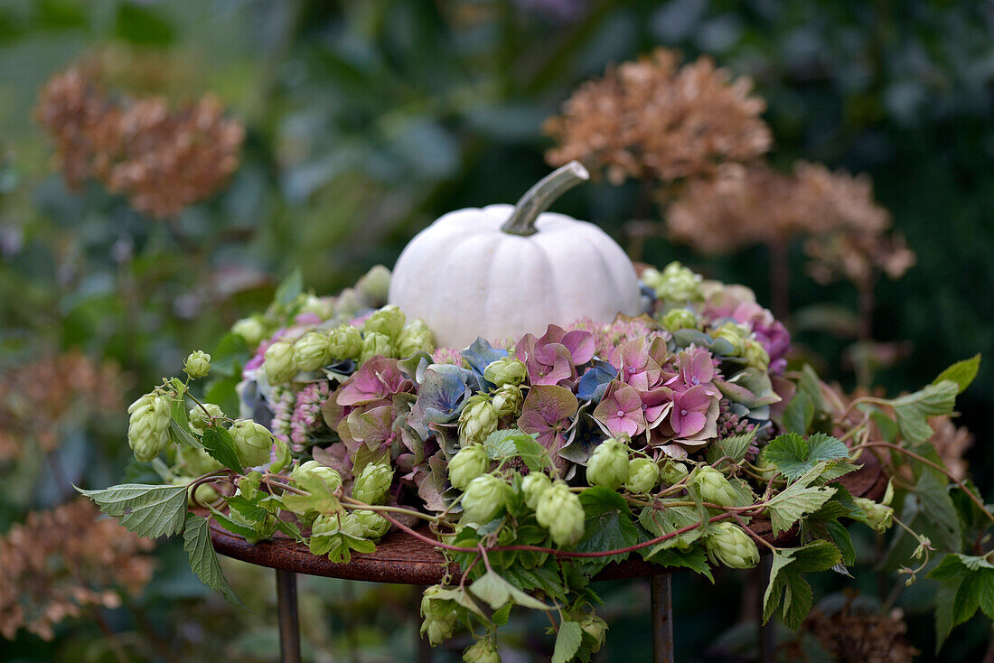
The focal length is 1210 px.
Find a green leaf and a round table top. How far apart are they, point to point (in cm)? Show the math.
Green leaf: pixel (143, 507), depth ≈ 59.7 cm
Round table top: pixel (429, 564), depth ≈ 58.9 cm
Gap in the image plane ≈ 14.5 cm
Depth gap = 59.7 − 58.9 = 0.8 cm
Total distance = √(gap in the image plane² + depth gap²) = √(14.5² + 0.8²) = 14.5 cm
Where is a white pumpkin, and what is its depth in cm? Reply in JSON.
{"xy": [514, 268], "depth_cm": 70.9}
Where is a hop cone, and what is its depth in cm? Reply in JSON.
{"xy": [560, 514], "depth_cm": 54.6}
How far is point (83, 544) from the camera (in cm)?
85.0
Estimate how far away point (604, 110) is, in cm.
88.8
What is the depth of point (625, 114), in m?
0.907
